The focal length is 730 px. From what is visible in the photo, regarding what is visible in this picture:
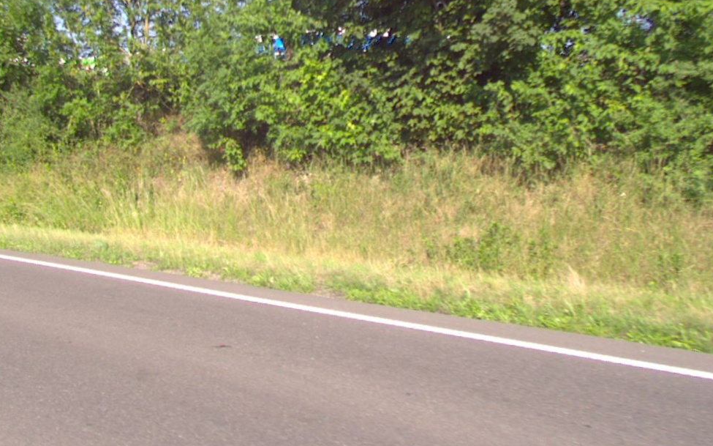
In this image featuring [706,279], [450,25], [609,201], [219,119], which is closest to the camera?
[706,279]

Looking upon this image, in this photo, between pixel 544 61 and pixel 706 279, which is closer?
pixel 706 279

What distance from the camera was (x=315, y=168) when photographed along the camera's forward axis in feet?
41.6

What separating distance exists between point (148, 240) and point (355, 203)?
3382 mm

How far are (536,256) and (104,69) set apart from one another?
959cm

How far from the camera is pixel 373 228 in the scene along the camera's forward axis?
10317 millimetres

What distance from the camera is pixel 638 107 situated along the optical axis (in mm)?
9836

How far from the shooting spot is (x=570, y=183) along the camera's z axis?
33.7 ft

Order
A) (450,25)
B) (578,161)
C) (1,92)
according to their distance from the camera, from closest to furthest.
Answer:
(578,161)
(450,25)
(1,92)

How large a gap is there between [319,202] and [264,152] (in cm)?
321

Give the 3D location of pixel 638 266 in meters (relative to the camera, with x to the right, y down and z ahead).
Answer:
(2.91, 0.41, 8.43)

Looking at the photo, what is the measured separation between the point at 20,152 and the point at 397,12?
9961 mm

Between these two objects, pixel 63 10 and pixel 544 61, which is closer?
pixel 544 61

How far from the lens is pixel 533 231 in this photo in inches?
378

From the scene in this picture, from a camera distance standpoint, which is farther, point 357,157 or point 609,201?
point 357,157

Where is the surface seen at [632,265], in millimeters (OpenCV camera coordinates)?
(2847, 401, 8434)

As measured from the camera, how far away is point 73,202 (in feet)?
44.1

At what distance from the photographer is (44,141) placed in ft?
53.3

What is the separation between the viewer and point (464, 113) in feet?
35.3

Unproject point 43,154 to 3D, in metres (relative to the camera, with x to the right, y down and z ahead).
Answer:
(-7.30, -1.50, 16.13)

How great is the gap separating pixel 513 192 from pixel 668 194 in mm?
1778

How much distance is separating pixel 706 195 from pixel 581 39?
101 inches

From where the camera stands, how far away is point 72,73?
15.0m
